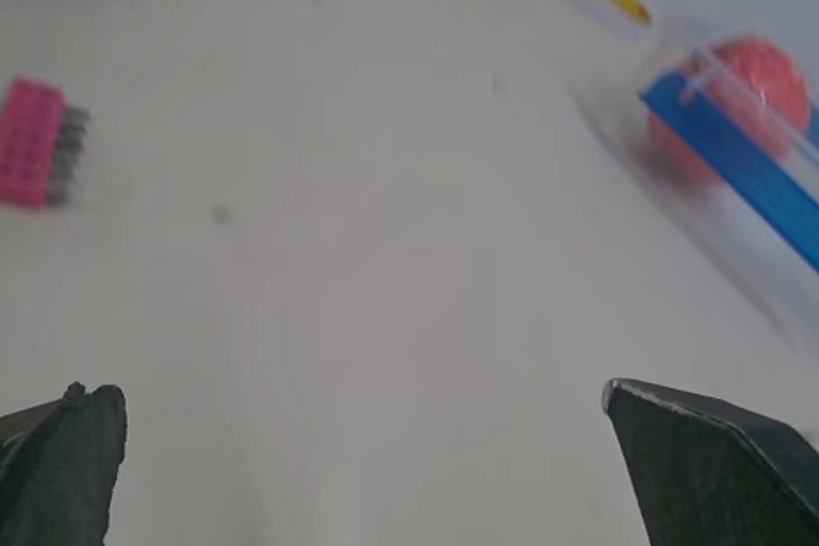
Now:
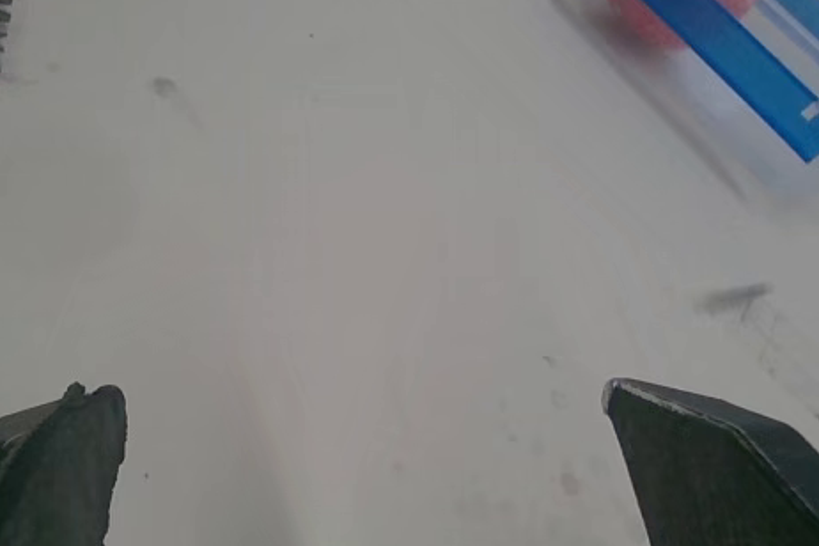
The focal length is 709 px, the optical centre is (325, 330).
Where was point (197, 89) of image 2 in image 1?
[255, 217]
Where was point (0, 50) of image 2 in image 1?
[72, 177]
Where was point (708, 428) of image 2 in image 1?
on the gripper
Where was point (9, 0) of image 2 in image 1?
[84, 132]
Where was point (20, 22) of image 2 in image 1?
[93, 153]
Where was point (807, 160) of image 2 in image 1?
out of view
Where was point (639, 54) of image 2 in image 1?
[681, 191]
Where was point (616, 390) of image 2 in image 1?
on the gripper
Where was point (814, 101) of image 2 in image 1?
out of view
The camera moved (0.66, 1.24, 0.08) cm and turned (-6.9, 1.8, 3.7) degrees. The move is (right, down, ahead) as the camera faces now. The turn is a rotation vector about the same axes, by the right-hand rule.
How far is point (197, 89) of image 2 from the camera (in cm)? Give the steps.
In image 1: (255, 217)
Lens distortion: small
Without the rotation = (255, 217) rotated by (6.9, -1.8, -3.7) degrees = (220, 132)
Disparity in y = 132 - 89 = 43 px
Pixels from centre = 132 - 330 = -198 px
Depth = (focal length * move down - pixels from centre * move ahead) / disparity = (709 * 1.24 - (-198) * 0.08) / 43 = (879.16 - (-15.84)) / 43 = 895 / 43 = 20.8 cm
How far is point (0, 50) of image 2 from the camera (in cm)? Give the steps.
In image 1: (72, 177)
Lens distortion: small
Without the rotation = (72, 177) rotated by (6.9, -1.8, -3.7) degrees = (25, 101)
Disparity in y = 101 - 50 = 51 px
Pixels from centre = 101 - 330 = -229 px
Depth = (focal length * move down - pixels from centre * move ahead) / disparity = (709 * 1.24 - (-229) * 0.08) / 51 = (879.16 - (-18.32)) / 51 = 897.48 / 51 = 17.6 cm
